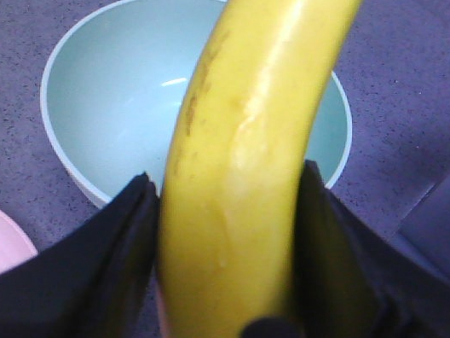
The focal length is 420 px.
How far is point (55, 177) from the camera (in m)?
0.314
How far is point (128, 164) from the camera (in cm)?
31.9
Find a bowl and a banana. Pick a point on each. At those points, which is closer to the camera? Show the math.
Bowl: at (118, 72), depth ≈ 32.8 cm
Banana: at (267, 61), depth ≈ 10.5 cm
Depths: 10.5 < 32.8
Closer: banana
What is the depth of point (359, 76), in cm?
46.4
